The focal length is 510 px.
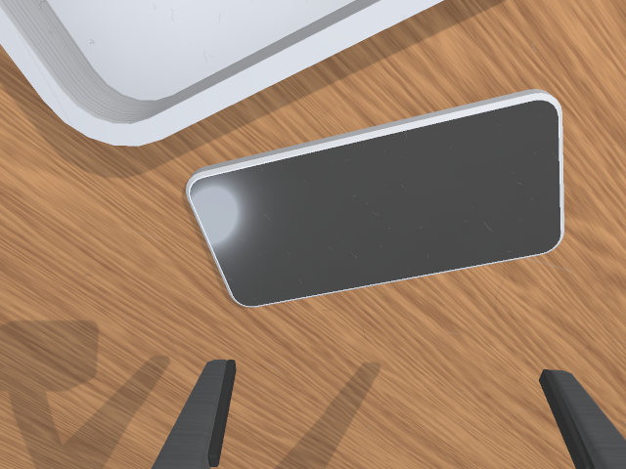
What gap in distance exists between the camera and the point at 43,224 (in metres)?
0.223

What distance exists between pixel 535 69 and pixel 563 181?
0.156 feet

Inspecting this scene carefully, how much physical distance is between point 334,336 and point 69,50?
0.540ft

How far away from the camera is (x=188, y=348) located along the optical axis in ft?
0.846

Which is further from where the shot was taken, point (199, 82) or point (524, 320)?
point (524, 320)

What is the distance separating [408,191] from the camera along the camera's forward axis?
0.647ft

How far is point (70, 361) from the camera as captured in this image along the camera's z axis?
0.873ft

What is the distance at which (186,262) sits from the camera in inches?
9.05

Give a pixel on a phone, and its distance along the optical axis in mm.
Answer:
[387,201], 200 mm

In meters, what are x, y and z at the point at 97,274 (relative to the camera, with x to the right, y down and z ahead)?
(-0.100, 0.018, 0.236)

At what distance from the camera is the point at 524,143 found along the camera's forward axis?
18.5cm

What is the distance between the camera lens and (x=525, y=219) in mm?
201

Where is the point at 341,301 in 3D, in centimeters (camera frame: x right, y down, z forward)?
(1.3, 3.1, 23.8)

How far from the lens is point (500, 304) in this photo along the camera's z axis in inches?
9.23

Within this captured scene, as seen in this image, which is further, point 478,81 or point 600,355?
point 600,355

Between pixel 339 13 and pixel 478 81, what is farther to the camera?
pixel 478 81

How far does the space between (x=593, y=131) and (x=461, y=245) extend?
0.211 ft

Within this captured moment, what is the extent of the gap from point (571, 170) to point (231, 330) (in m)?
0.166
